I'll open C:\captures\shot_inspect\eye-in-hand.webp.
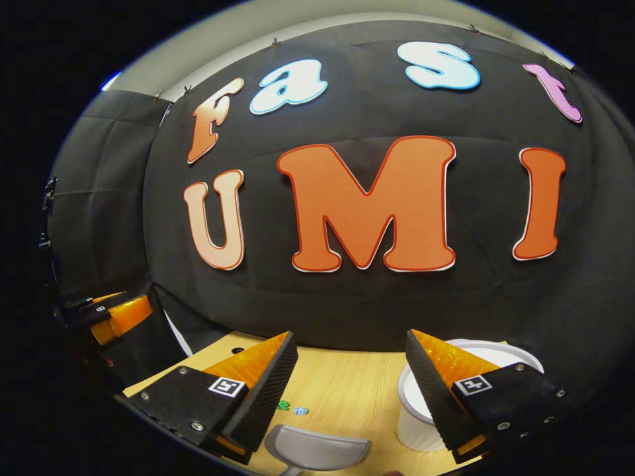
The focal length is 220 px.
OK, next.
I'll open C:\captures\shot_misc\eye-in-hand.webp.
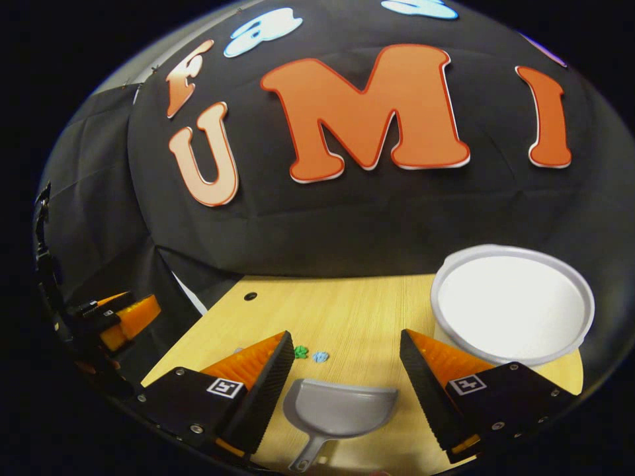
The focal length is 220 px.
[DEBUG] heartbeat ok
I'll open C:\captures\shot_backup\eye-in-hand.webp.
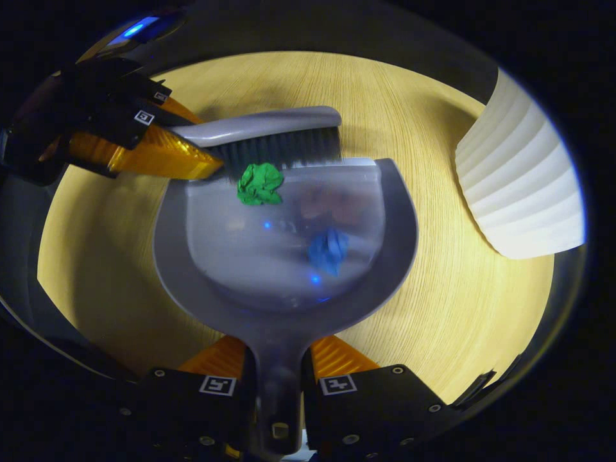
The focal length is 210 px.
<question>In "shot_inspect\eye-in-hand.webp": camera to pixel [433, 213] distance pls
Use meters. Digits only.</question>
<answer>0.329</answer>
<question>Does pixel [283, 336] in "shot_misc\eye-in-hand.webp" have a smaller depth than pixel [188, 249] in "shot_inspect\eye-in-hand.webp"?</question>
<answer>Yep</answer>
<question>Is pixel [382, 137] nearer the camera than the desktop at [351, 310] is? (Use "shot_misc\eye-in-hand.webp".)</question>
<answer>Yep</answer>
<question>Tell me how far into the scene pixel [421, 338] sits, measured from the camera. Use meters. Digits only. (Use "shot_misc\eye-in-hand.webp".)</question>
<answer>0.112</answer>
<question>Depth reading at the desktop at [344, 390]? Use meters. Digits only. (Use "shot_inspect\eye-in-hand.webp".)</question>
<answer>0.408</answer>
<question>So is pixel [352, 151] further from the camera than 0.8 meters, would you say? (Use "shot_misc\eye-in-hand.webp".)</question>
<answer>Nope</answer>
